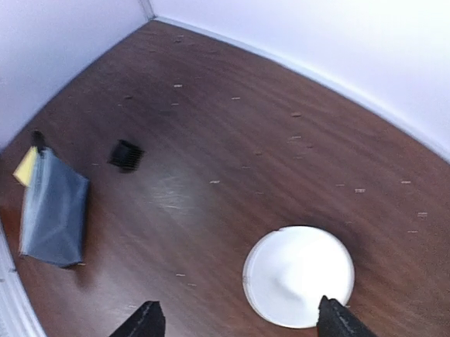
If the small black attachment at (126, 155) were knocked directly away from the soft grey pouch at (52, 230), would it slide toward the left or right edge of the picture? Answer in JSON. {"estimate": "right"}
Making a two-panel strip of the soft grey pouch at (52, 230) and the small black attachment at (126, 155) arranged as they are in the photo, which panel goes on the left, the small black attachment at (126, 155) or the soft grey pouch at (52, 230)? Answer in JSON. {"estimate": "the soft grey pouch"}
